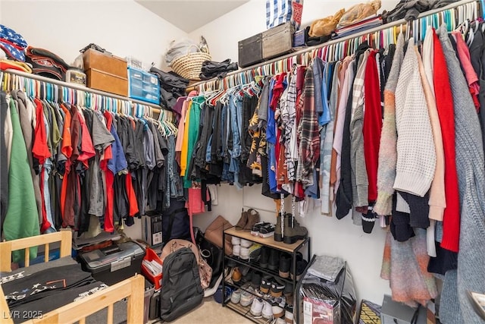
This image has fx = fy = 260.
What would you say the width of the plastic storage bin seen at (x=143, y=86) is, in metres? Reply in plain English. About 0.26 m.
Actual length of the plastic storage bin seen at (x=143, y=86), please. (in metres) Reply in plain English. 0.37 m or so.
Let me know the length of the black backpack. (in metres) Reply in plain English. Around 0.50 m, longest side.
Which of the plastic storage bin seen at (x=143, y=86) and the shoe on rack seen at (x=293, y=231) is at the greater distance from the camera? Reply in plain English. The plastic storage bin is the farther one.
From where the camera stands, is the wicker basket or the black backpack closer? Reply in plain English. The black backpack is nearer the lens.
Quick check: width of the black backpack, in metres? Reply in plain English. About 0.28 m across.
